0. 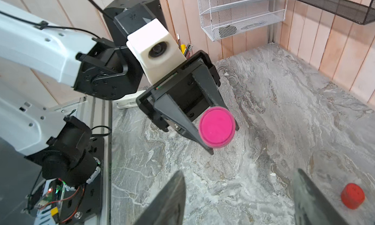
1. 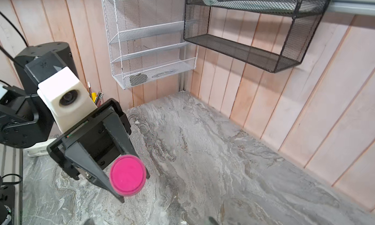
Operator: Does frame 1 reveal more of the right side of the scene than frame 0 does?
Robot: yes
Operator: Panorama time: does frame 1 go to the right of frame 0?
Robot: yes
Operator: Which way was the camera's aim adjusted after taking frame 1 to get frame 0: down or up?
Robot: down
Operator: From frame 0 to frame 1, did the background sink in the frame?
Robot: yes
